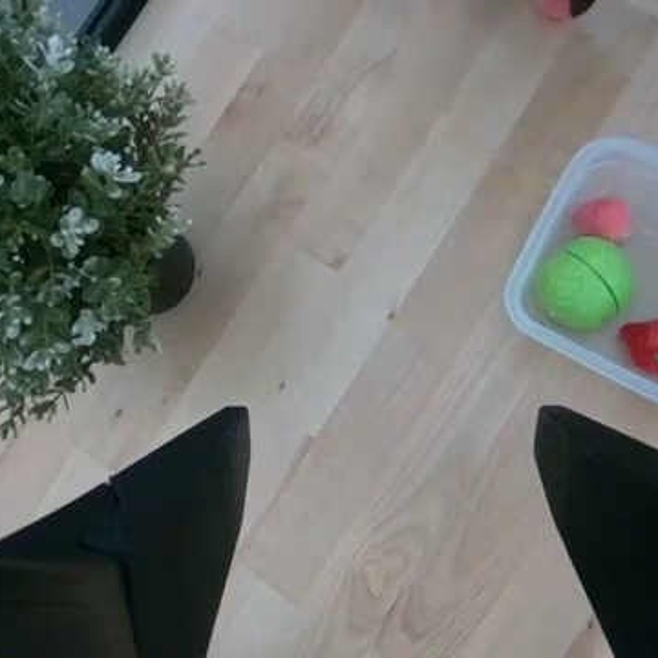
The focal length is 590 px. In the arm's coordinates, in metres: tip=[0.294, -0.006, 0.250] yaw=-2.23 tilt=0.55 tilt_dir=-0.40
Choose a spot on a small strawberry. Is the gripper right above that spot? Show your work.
Small strawberry: at (653, 342)
Going straight down, the gripper lands at: (429, 444)
Offset right in the image ≈ 0.125 m
Offset up in the image ≈ 0.054 m
Image right, in the arm's axes = (cos(yaw), sin(yaw)) = (cos(-2.23), sin(-2.23)) = (-0.612, -0.790)
Image up, in the arm's axes = (-sin(yaw), cos(yaw)) = (0.790, -0.612)
Move = offset right × image right + offset up × image up = 0.125 × (-0.612, -0.790) + 0.054 × (0.790, -0.612) = (-0.034, -0.132) m
New position = tip + move = (0.294, -0.006) + (-0.034, -0.132) = (0.260, -0.138) m
Length of the move = √((-0.034)² + (-0.132)²) = 0.136 m
Lined up (within 0.02 m)? 0.136 ≥ 0.02, so no
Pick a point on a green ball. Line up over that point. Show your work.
Green ball: at (585, 282)
Going straight down, the gripper lands at: (429, 444)
Offset right in the image ≈ 0.089 m
Offset up in the image ≈ 0.087 m
Image right, in the arm's axes = (cos(yaw), sin(yaw)) = (cos(-2.23), sin(-2.23)) = (-0.612, -0.790)
Image up, in the arm's axes = (-sin(yaw), cos(yaw)) = (0.790, -0.612)
Move = offset right × image right + offset up × image up = 0.089 × (-0.612, -0.790) + 0.087 × (0.790, -0.612) = (0.014, -0.124) m
New position = tip + move = (0.294, -0.006) + (0.014, -0.124) = (0.308, -0.130) m
Length of the move = √(0.014² + (-0.124)²) = 0.125 m
Lined up before the move (within 0.02 m)? 0.125 ≥ 0.02, so no
